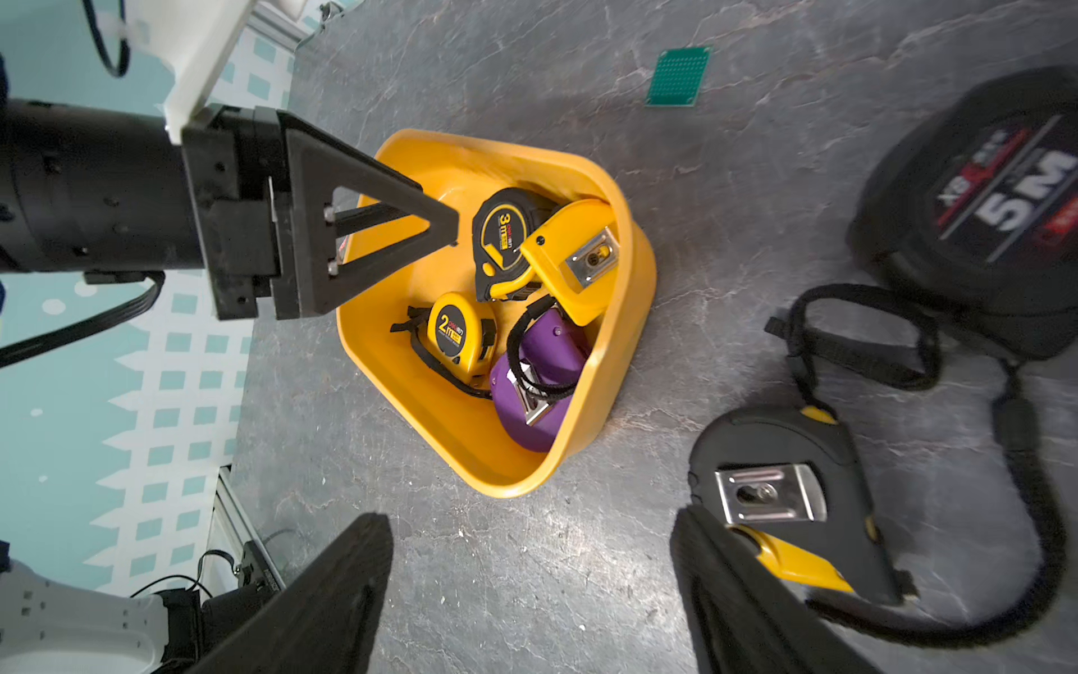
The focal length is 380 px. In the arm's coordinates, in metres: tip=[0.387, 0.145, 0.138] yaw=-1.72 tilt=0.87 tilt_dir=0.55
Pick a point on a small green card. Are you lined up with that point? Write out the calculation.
Small green card: at (683, 64)
Going straight down, the gripper lands at: (684, 466)
Error right in the picture ≈ 0.015 m
Error up in the picture ≈ 0.209 m
Picture right, in the arm's axes = (cos(yaw), sin(yaw)) = (cos(-1.72), sin(-1.72)) = (-0.149, -0.989)
Picture up, in the arm's axes = (-sin(yaw), cos(yaw)) = (0.989, -0.149)
Move = error right × picture right + error up × picture up = 0.015 × (-0.149, -0.989) + 0.209 × (0.989, -0.149) = (0.204, -0.046) m
Goal = tip + move = (0.387, 0.145) + (0.204, -0.046) = (0.591, 0.099) m
Distance to move = √(0.204² + (-0.046)²) = 0.209 m
Lined up (within 0.02 m)? 0.209 ≥ 0.02, so no
